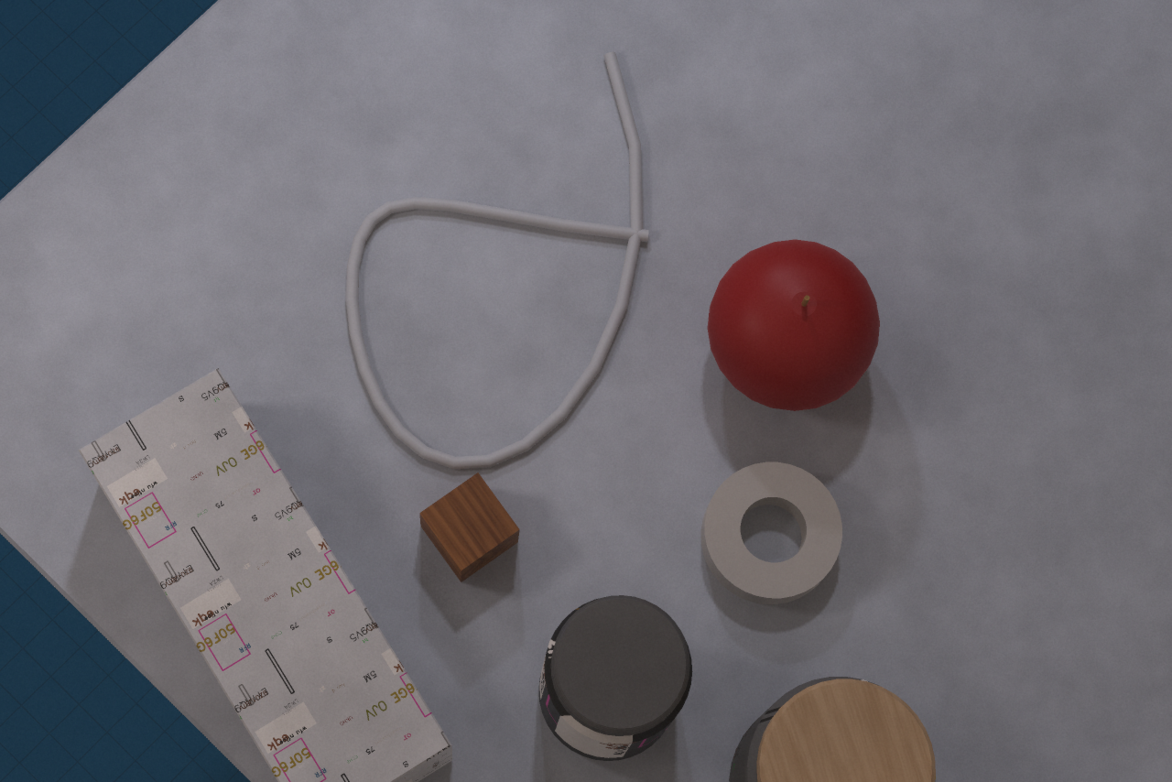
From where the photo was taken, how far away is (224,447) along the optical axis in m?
1.136

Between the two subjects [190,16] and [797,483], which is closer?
[797,483]

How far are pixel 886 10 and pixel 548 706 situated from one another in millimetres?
408

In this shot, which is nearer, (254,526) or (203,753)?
(254,526)

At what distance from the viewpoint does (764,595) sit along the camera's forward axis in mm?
1185

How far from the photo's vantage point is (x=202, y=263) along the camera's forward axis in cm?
123.0

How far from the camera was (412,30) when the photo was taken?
126.5 centimetres

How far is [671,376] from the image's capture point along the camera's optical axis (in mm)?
1228

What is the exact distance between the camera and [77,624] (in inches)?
77.26

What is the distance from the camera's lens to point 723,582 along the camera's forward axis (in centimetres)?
119.8

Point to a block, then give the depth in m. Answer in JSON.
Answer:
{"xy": [469, 526], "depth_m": 1.171}

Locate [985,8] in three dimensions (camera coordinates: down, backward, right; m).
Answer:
(-0.197, -1.283, 0.206)

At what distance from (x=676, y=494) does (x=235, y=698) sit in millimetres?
242

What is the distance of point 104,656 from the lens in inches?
77.08

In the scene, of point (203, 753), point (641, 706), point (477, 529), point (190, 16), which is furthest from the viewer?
point (190, 16)

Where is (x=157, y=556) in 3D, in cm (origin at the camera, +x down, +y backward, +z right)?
(7.4, -112.2, -19.3)

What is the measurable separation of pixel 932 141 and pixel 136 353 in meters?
0.413

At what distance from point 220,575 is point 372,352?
0.156 metres
